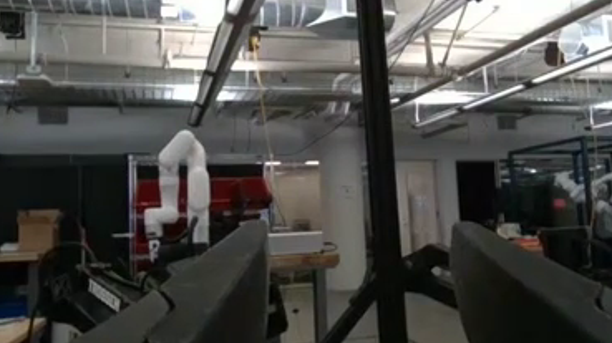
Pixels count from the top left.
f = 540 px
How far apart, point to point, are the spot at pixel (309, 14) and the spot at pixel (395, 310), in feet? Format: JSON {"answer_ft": 9.7}
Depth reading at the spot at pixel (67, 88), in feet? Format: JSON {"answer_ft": 15.2}
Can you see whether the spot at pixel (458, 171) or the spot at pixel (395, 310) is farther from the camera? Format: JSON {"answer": "spot at pixel (458, 171)"}
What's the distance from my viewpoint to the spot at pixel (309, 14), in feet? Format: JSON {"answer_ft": 11.4}
